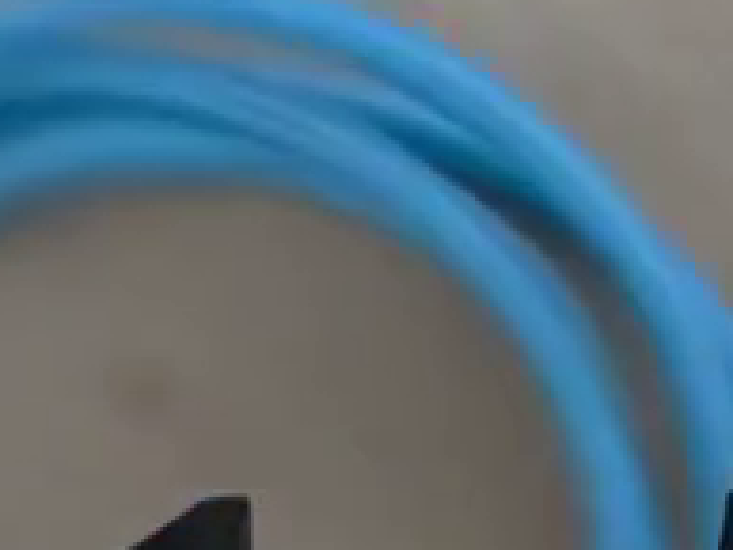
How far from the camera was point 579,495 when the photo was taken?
0.514ft

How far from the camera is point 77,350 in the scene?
0.533 feet

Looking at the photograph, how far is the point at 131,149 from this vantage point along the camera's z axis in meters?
0.15

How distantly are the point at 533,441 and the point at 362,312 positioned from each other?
0.03 meters

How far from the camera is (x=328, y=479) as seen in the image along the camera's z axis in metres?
0.16

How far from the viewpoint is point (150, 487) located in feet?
0.53

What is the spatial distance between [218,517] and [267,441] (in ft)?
0.21

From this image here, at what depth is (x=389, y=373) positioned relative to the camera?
0.520 feet

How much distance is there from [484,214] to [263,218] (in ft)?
0.10

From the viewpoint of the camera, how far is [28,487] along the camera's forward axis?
164 millimetres

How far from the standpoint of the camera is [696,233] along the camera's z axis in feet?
0.50

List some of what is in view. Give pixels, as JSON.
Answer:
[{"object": "coiled blue cable", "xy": [244, 403]}]

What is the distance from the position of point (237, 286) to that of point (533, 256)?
40mm

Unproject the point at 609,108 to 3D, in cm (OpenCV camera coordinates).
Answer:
(3.0, -2.1, 15.4)

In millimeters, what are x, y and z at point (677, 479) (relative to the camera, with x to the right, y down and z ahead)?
(38, 25, 147)
